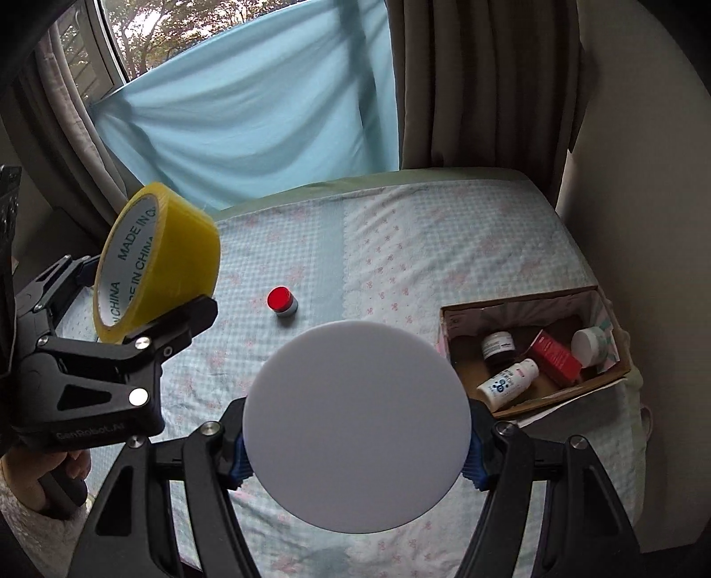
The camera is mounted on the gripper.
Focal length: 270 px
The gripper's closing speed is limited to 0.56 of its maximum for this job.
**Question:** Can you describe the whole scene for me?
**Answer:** A black gripper is seen from above a surface covered with a pale blue and white patterned cloth, with a large white disc between its jaws. An open cardboard box on the right holds several small containers and a red carton, and a small red-capped container stands outside it. On the left, another black gripper holds a roll of yellow tape, and there are dark curtains and a light blue cloth by the window at the back.

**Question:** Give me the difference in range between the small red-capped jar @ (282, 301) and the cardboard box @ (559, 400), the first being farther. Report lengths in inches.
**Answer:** That's about 9.7 inches.

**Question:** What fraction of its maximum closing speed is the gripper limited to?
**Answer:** 0.56 of its maximum

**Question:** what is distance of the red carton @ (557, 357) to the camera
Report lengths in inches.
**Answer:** Somewhere near 13.2 inches.

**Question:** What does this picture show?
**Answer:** It shows black grippers over a cloth-covered surface with an open box of small containers near a curtained window.

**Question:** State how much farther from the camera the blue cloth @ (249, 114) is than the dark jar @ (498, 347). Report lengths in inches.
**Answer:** The blue cloth @ (249, 114) is 13.9 inches farther back.

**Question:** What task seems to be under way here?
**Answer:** Small containers seem to be being moved into or out of an open box with grippers.

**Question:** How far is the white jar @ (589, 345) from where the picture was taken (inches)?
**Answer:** Roughly 12.3 inches.

